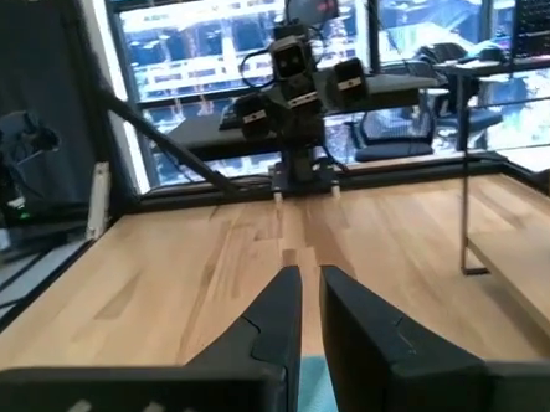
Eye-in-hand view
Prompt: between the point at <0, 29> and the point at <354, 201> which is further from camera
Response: point at <0, 29>

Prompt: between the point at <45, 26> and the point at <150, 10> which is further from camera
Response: point at <150, 10>

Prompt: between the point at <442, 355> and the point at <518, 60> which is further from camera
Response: point at <518, 60>

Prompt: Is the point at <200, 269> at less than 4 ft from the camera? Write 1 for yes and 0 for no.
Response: 1

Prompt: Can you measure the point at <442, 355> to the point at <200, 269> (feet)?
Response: 1.6

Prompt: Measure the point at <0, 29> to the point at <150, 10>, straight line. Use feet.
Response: 3.9

